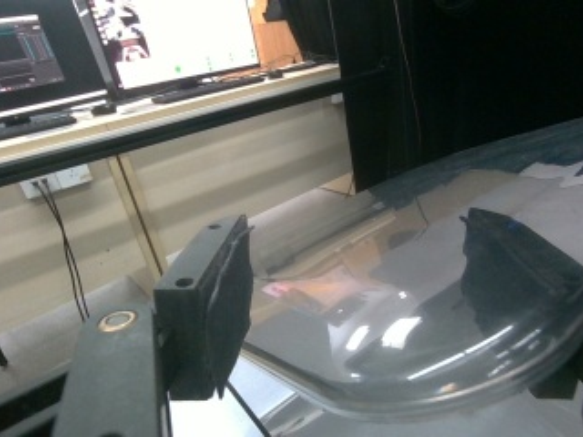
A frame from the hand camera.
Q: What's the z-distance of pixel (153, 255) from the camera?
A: 1.43 m
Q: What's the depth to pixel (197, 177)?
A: 1.45 m
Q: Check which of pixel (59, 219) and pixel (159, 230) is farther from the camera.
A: pixel (159, 230)
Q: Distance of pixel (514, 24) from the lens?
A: 1.11 m
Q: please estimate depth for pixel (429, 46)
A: 1.27 m
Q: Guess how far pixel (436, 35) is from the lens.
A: 1.27 m
